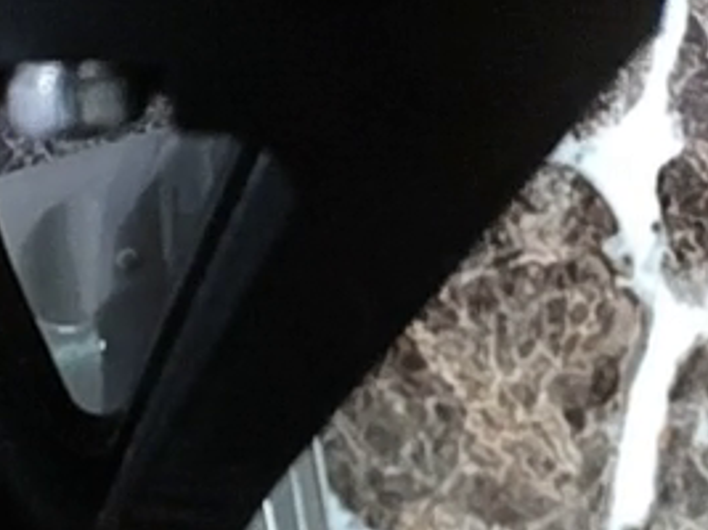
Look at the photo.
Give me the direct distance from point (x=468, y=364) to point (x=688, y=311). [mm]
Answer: The distance from point (x=468, y=364) to point (x=688, y=311) is 31 millimetres.
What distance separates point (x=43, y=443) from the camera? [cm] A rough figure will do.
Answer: In this image, the depth of point (x=43, y=443) is roughly 8 centimetres.
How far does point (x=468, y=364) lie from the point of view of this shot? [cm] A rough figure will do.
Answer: Relative to the camera, point (x=468, y=364) sits at a depth of 12 centimetres.
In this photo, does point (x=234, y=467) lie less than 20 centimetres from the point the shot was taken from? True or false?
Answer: True.
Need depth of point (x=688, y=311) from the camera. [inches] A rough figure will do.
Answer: The range from the camera to point (x=688, y=311) is 5 inches.
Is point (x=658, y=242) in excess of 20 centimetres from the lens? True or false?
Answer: False.
